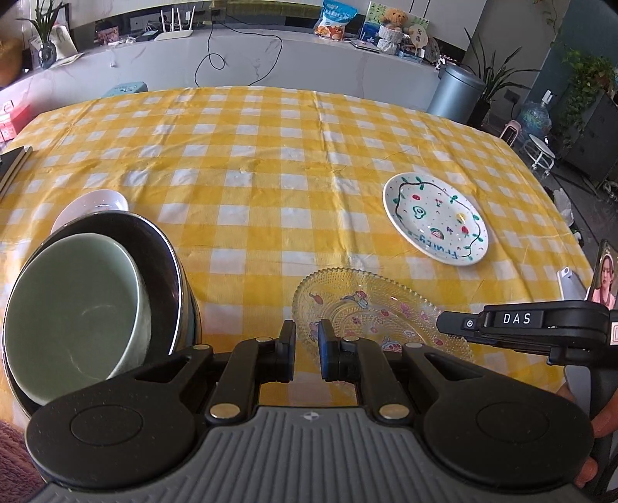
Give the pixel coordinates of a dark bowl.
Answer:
(170, 271)
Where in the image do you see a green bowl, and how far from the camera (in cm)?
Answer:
(73, 317), 13.3 cm
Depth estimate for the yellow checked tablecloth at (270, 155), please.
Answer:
Roughly 34.2 cm
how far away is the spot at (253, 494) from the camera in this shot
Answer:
Roughly 3.6 cm
